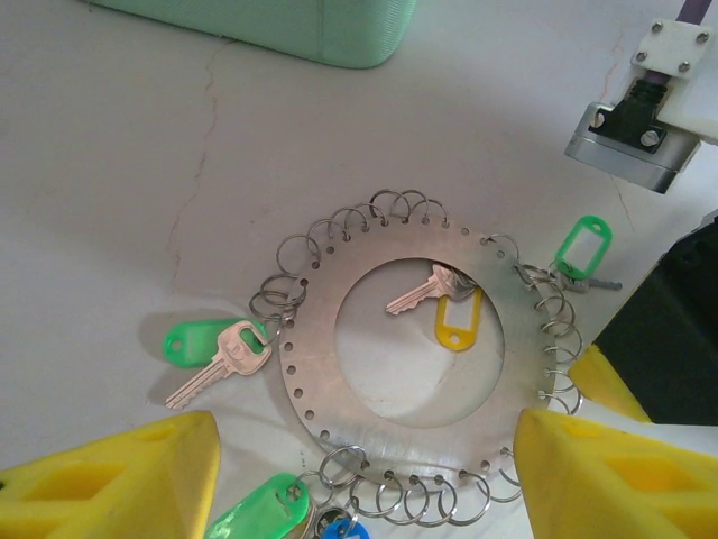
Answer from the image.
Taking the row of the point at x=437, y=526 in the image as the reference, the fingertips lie above it.
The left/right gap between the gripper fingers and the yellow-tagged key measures 4.8 centimetres right.
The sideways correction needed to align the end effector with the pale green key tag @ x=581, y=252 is 12.7 centimetres right.
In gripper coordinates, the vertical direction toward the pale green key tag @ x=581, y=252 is down.
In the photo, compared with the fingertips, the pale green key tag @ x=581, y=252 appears higher.
